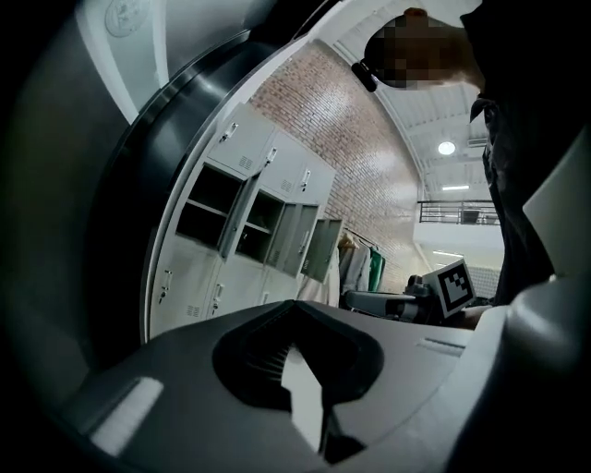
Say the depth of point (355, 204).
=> approx. 196.5 centimetres
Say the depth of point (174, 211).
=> approx. 55.9 centimetres
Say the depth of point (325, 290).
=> approx. 126.7 centimetres
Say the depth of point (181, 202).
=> approx. 57.5 centimetres
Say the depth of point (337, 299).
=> approx. 130.2 centimetres
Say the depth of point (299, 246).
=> approx. 74.4 centimetres
